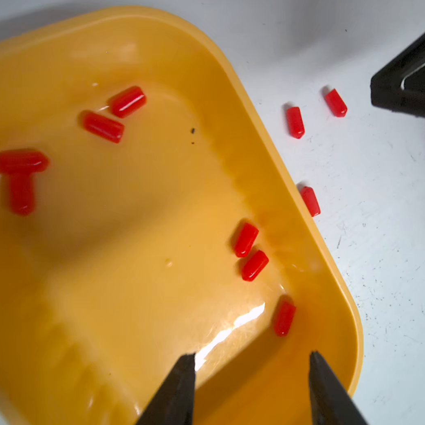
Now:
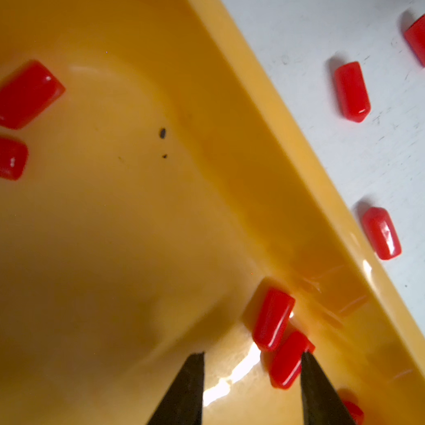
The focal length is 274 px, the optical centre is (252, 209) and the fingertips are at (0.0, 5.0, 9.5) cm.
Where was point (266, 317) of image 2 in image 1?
[242, 240]
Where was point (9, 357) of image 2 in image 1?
[98, 237]
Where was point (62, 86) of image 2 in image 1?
[146, 100]
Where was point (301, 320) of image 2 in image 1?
[263, 246]
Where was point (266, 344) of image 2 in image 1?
[241, 255]
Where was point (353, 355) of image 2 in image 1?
[294, 273]
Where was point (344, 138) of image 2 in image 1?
[291, 147]
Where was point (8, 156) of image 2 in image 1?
[115, 130]
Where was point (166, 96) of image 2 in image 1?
[199, 112]
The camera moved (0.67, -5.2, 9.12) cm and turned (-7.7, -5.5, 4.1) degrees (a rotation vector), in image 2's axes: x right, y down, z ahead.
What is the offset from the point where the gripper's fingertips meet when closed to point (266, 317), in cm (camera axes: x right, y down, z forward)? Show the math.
Same point in image 1: (242, 240)
Lens distortion: small
Corrected for the turn = (242, 240) rotated by (7.7, 5.5, -4.1) degrees = (269, 203)
Parallax in y = 203 - 317 = -114 px
Pixels from centre = 203 - 209 = -6 px
Depth = (focal length · move down - pixels from centre · move ahead) / parallax = (274 · (-5.2) - (-6) · 9.12) / (-114) = (-1424.8 - (-54.72)) / (-114) = -1370.08 / (-114) = 12.0 cm
Right of the camera ≈ 0.6 cm
Down from the camera ≈ 4.4 cm
From the fingertips = (right, down, depth) - fingertips = (0.6, 4.4, 12.0) - (0.0, 5.0, 9.5) = (0.6, -0.6, 2.5) cm
Between the fingers? no
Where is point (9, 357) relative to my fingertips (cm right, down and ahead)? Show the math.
Same point in image 1: (98, 237)
Lens distortion: small
Corrected for the turn = (98, 237) rotated by (7.7, 5.5, -4.1) degrees = (133, 209)
Parallax in y = 209 - 357 = -148 px
Pixels from centre = 209 - 209 = 0 px
Depth = (focal length · move down - pixels from centre · move ahead) / parallax = (274 · (-5.2) - 0 · 9.12) / (-148) = (-1424.8 - 0) / (-148) = -1424.8 / (-148) = 9.6 cm
Right of the camera ≈ -8.5 cm
Down from the camera ≈ 4.8 cm
From the fingertips = (right, down, depth) - fingertips = (-8.5, 4.8, 9.6) - (0.0, 5.0, 9.5) = (-8.5, -0.2, 0.1) cm
Between the fingers? no
